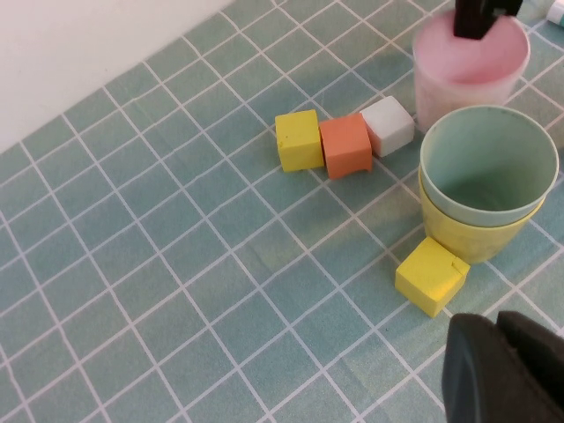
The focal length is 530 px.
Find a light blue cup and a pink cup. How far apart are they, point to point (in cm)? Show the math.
Light blue cup: pixel (490, 159), depth ≈ 37.7 cm
Pink cup: pixel (461, 72), depth ≈ 42.3 cm
Offset in the image plane ≈ 7.3 cm
Depth offset = 42.3 − 37.7 = 4.6 cm
Total distance = √(offset in the image plane² + depth offset²) = √(7.3² + 4.6²) = 8.6 cm
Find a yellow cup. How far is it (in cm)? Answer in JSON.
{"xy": [474, 244], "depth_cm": 35.3}
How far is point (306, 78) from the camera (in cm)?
53.2
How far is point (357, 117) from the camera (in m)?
0.449
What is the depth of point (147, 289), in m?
0.447
